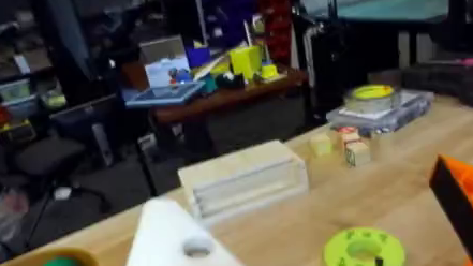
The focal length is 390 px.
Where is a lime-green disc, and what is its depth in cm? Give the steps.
Location: (364, 250)
Endpoints: (324, 256), (404, 256)
Apparent span = 404 - 324 = 80 px
Actual span ~ 8.6 cm
Depth = focal length * actual span / apparent span = 390 * 8.6 / 80 = 41.9 cm
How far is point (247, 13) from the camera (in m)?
4.115
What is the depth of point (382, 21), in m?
2.010
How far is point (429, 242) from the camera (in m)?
0.462
